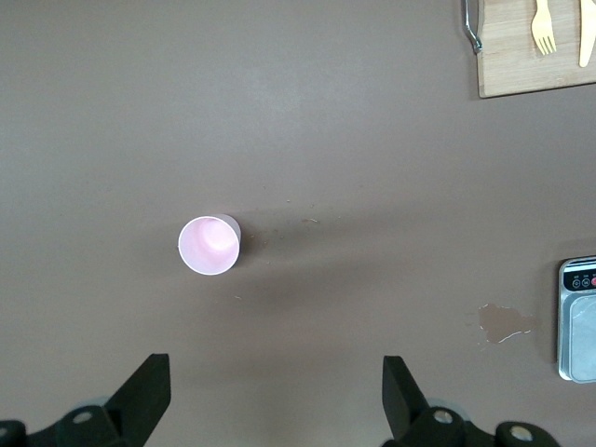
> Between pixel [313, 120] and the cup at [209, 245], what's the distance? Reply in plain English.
About 234 millimeters, straight-line.
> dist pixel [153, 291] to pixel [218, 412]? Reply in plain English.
Roughly 229 millimeters in a straight line.
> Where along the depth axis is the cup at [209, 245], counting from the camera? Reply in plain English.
It's about 528 millimeters away.
